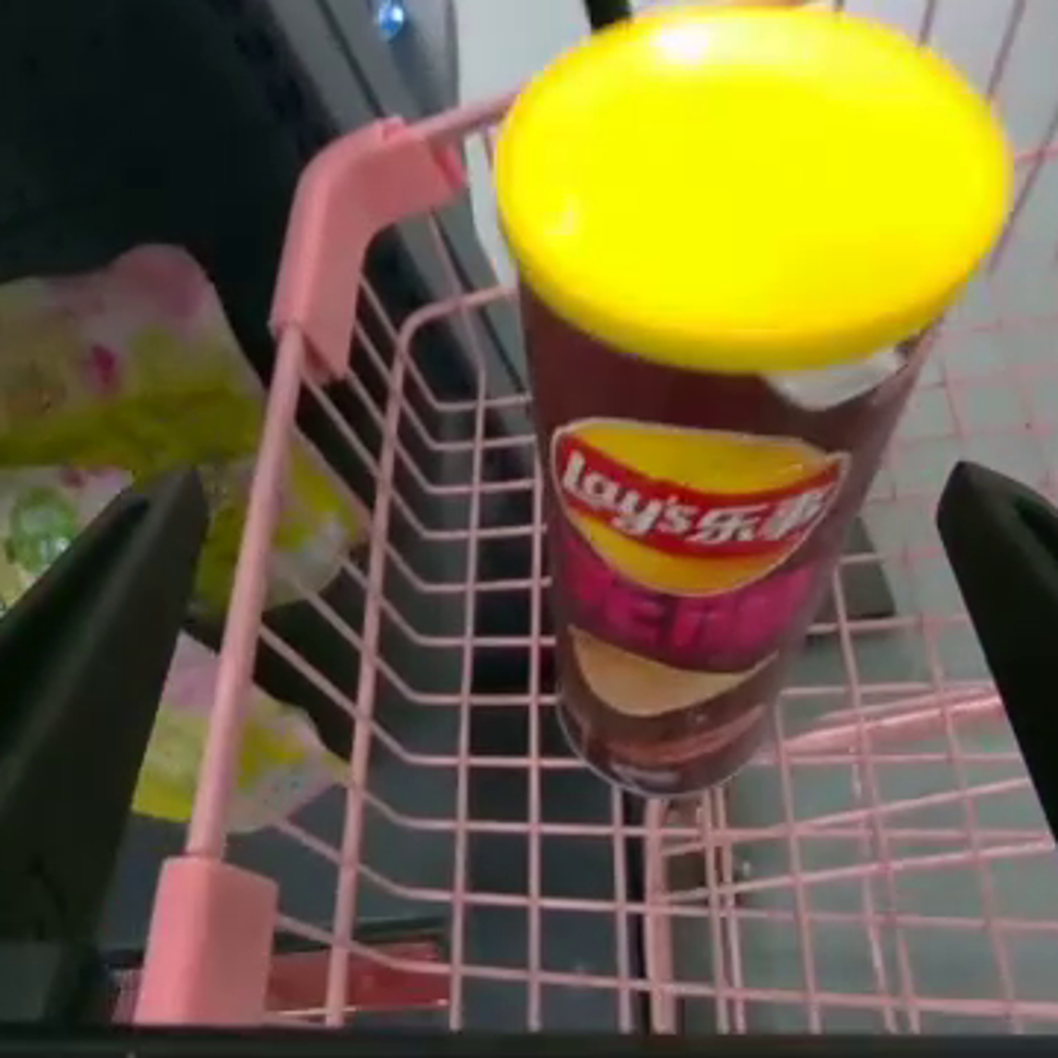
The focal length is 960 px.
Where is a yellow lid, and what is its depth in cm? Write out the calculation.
Location: (753, 166)
Endpoints: (498, 191), (1006, 191)
Span in pixels = 1006 - 498 = 508 px
Real span ≈ 6.4 cm
Distance = focal length * real span / span in pixels = 960 * 6.4 / 508 = 12.1 cm
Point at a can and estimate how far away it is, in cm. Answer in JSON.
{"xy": [747, 233], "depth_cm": 11.9}
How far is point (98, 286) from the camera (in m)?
0.351
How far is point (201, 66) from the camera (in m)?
0.380
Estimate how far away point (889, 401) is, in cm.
13.7
